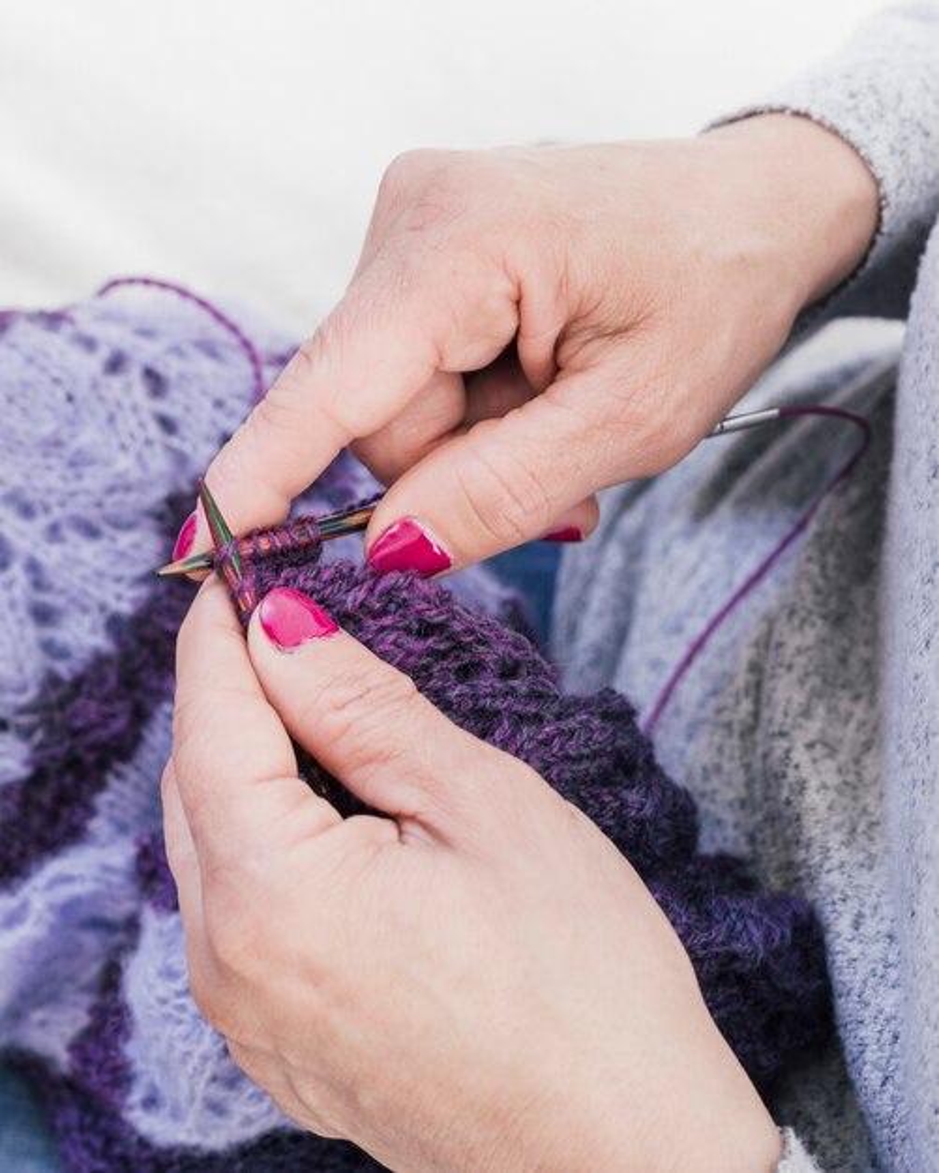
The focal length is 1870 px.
Where along the depth axis is the knitting needle near 364,514, counting from the camera? -> 379mm
distance the knitting needle near 364,514 and the surface at 724,806 -> 112mm
Find the depth of the surface at 398,385. -> 373mm
How far back from the lens is the surface at 724,806? -> 425mm
